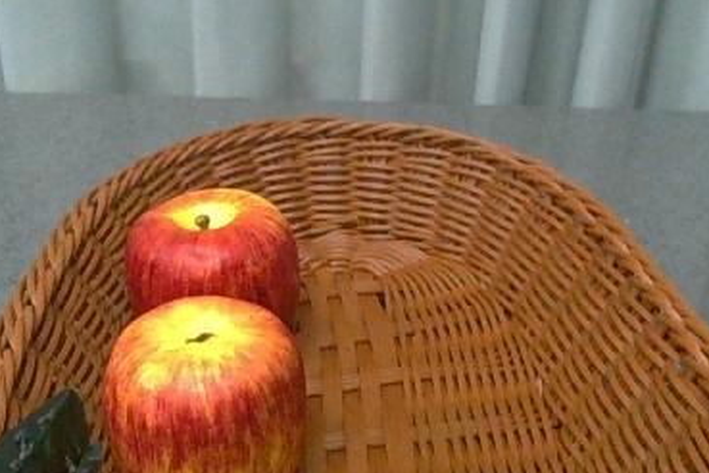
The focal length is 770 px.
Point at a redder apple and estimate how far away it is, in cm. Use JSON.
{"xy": [214, 254], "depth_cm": 28.7}
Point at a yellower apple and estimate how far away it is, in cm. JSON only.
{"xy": [206, 408], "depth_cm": 22.6}
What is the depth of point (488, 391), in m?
0.313
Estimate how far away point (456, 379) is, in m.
0.320
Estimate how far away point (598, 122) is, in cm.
61.9
